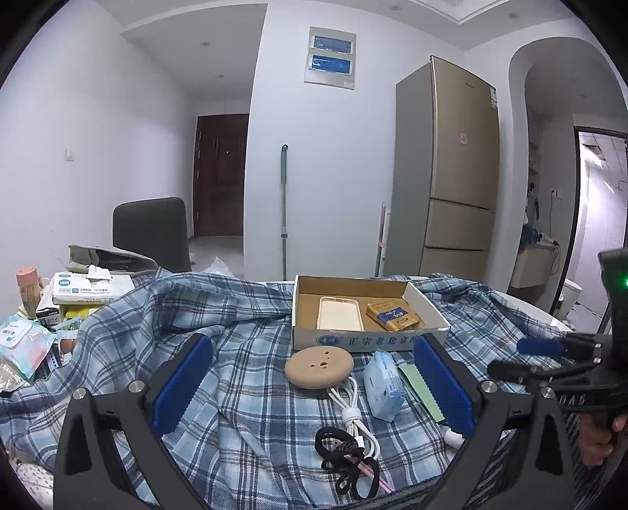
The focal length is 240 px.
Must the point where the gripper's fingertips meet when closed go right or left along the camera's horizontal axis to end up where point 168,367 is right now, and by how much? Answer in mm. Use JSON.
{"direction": "left", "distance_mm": 54}

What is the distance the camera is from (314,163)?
136.9 cm

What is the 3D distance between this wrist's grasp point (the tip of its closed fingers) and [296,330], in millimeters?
179

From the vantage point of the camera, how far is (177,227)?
923 mm

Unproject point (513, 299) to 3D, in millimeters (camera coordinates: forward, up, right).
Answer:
(514, -99, 579)

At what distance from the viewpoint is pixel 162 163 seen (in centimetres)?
235.8

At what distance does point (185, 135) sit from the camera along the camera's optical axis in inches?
114.25

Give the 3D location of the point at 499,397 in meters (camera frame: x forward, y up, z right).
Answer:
(0.053, -0.044, 0.061)

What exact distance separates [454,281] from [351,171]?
1.12m

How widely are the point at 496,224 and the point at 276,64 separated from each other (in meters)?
1.79

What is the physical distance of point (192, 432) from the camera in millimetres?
158

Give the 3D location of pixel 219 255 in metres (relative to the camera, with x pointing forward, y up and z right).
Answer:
(3.085, 0.126, -1.265)

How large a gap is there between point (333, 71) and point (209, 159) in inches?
119.00

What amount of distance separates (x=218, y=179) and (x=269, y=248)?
2.83 meters

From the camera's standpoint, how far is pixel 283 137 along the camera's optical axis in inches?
50.85

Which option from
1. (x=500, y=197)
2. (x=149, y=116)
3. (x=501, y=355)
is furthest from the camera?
(x=149, y=116)

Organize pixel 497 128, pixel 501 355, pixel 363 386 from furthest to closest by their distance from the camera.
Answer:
pixel 497 128
pixel 501 355
pixel 363 386

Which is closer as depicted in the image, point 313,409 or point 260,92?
point 313,409

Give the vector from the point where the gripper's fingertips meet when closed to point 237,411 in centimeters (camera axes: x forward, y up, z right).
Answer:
(7.0, -11.3, -7.6)

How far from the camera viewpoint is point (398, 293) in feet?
1.60

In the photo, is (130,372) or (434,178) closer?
(130,372)

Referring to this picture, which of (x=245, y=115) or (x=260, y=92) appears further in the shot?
(x=245, y=115)

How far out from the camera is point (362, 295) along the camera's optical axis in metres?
0.48

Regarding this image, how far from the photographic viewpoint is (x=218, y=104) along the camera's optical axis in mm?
3200

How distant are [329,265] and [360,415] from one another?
54.42 inches

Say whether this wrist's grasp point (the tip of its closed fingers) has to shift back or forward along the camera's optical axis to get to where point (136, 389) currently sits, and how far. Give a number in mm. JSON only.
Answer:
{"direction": "back", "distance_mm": 74}

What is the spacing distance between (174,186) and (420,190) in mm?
3107
